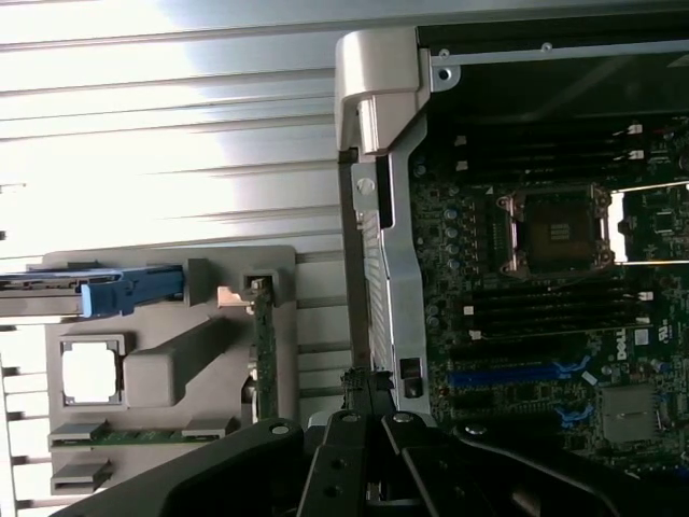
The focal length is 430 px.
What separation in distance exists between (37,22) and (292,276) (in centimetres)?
31.1

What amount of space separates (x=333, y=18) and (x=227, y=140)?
0.138 metres

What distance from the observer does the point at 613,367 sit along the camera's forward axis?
0.358m

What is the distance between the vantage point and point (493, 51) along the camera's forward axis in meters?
0.201

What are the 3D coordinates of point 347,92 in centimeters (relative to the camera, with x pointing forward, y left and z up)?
(20.6, -0.2, 8.4)

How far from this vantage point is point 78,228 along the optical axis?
368mm

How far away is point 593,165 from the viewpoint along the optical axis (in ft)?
1.148

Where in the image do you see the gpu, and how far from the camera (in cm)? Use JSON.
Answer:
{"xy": [263, 362], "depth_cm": 30.1}

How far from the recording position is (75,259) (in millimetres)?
363

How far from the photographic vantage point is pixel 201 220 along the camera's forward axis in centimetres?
36.9

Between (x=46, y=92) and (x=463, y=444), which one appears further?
(x=46, y=92)

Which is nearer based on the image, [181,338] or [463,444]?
[463,444]

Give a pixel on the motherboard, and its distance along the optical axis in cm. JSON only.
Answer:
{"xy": [538, 269], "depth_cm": 35.2}

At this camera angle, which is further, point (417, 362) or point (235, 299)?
point (235, 299)

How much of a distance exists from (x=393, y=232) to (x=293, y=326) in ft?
0.588

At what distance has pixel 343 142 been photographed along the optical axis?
0.949ft

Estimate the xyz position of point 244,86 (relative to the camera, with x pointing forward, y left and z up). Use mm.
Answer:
(364, 85, 153)

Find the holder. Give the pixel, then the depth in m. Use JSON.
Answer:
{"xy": [177, 365], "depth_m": 0.232}

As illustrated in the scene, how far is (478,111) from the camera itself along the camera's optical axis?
32.0 centimetres

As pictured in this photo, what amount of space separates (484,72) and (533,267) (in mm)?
190
